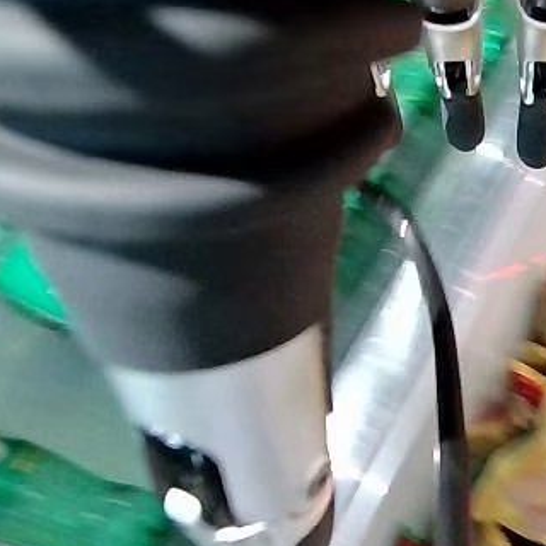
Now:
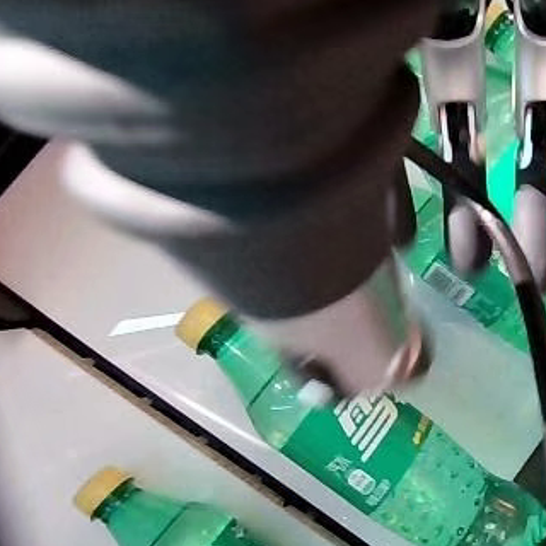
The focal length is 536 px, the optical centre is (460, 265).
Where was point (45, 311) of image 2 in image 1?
out of view
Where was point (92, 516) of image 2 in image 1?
out of view
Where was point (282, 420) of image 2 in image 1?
out of view
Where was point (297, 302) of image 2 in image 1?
on the gripper
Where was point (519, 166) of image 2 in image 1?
moved
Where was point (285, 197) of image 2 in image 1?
on the gripper
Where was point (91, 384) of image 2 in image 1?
out of view
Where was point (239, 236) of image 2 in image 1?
on the gripper
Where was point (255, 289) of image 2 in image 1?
on the gripper
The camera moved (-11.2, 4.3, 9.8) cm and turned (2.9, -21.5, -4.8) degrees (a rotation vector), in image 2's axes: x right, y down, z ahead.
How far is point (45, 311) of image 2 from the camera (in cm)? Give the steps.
Match in image 1: out of view, so can't triangulate
Estimated depth ≈ 37.3 cm
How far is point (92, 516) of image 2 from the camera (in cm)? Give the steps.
Match in image 1: out of view, so can't triangulate
Estimated depth ≈ 34.2 cm
